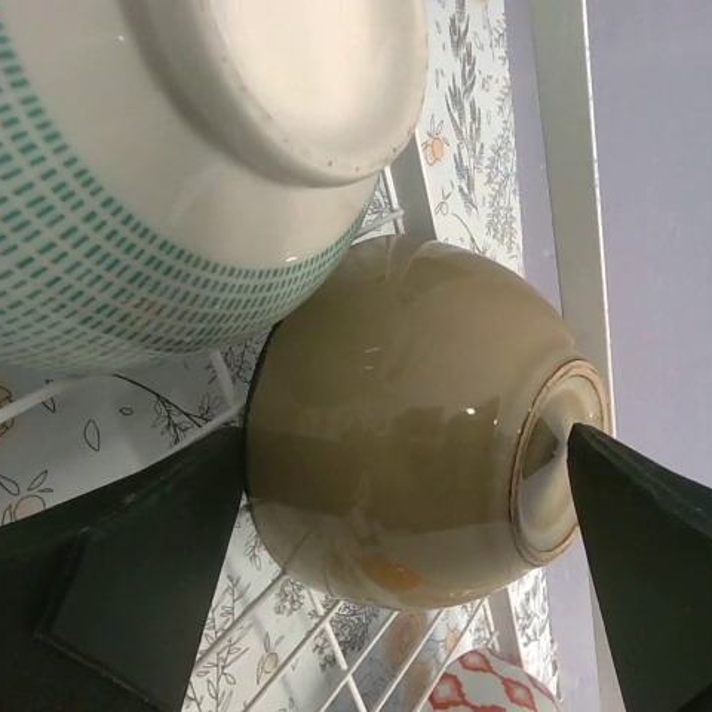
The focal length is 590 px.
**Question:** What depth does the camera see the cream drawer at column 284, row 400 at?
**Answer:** This image doesn't seem to have a cream drawer in it.

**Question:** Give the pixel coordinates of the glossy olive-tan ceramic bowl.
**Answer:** column 381, row 373

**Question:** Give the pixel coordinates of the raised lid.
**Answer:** I can't tell, because I don't see any raised lid.

